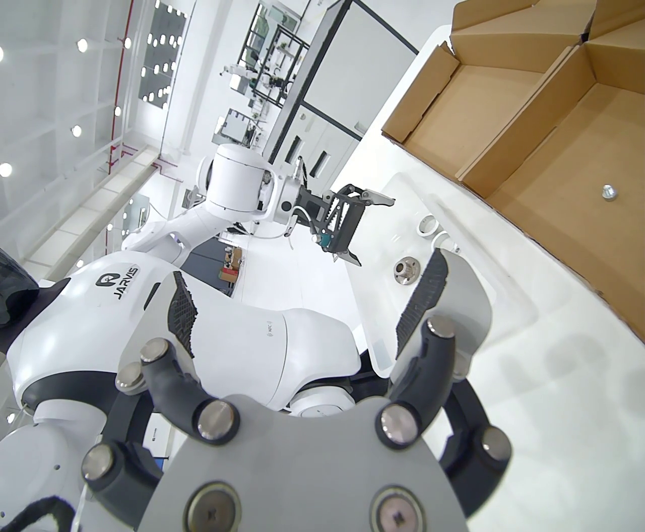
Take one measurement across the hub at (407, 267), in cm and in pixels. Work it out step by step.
Actual span ≈ 5.4 cm
Opposite edges: (407, 257), (407, 285)
Span in pixels = 285 - 257 = 28 px
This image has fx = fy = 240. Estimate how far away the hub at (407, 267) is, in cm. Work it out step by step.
Distance = focal length × actual span / span in pixels = 240 × 5.4 / 28 = 46.3 cm
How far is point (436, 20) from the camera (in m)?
1.80
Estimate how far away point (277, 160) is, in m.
1.02
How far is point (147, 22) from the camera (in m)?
4.12
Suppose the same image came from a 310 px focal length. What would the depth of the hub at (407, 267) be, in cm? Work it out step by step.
Distance = focal length × actual span / span in pixels = 310 × 5.4 / 28 = 59.8 cm
